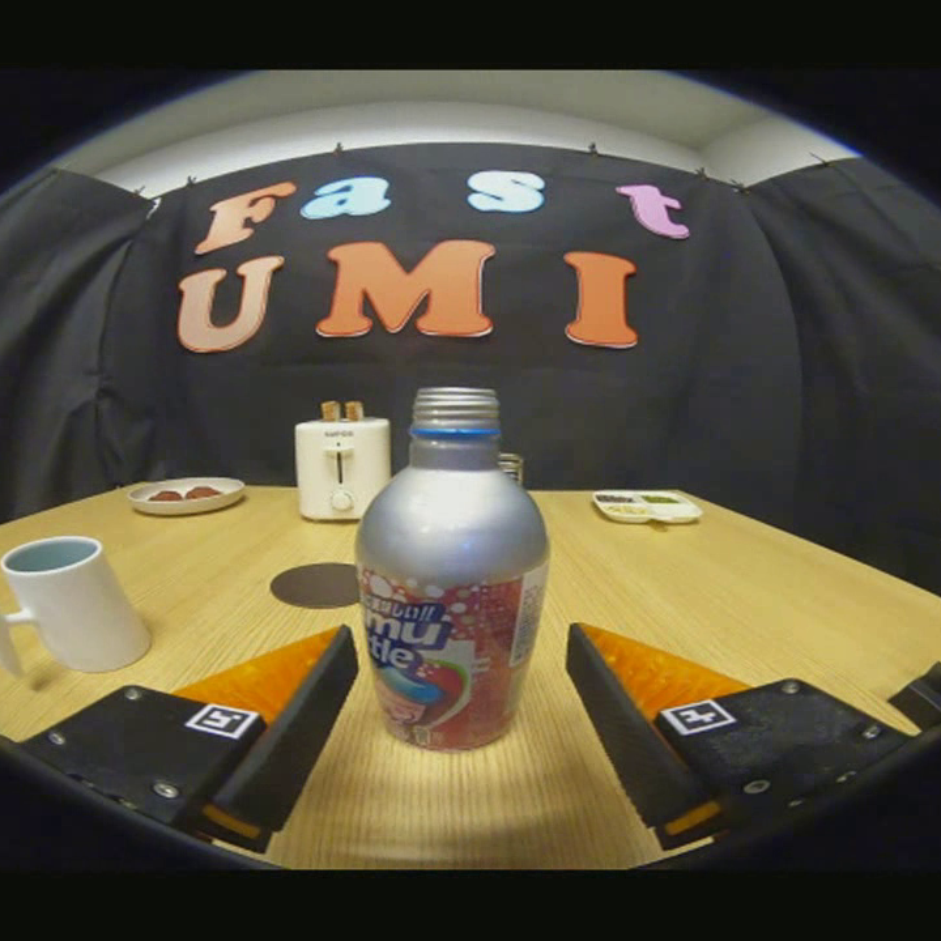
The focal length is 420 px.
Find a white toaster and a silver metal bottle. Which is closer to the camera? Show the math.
White toaster: at (343, 465), depth ≈ 60.2 cm
Silver metal bottle: at (452, 575), depth ≈ 13.4 cm
Depths: 13.4 < 60.2
Closer to the camera: silver metal bottle
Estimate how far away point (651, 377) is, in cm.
80.9
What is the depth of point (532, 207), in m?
0.74
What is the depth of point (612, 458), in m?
0.85
